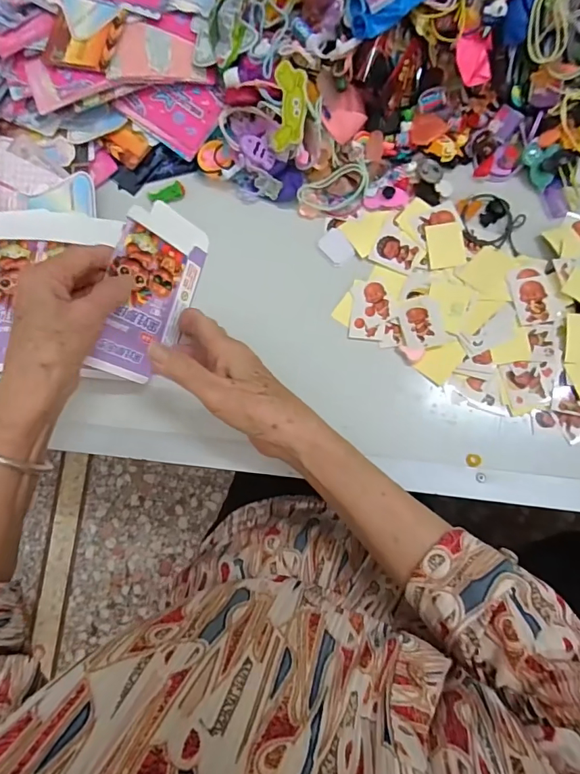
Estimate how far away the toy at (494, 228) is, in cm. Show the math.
Opposite edges: (459, 216), (525, 216)
Actual size ~ 5.7 cm
Apparent size = 525 - 459 = 66 px
Focal length ~ 470 px
Distance from the camera = focal length * actual size / apparent size = 470 * 5.7 / 66 = 40.6 cm
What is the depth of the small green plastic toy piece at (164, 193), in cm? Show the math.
Opposite edges: (150, 201), (183, 185)
Actual size ~ 3.5 cm
Apparent size = sqrt((183 - 150)**2 + (201 - 185)**2) = 37 px
Distance from the camera = focal length * actual size / apparent size = 470 * 3.5 / 37 = 44.5 cm
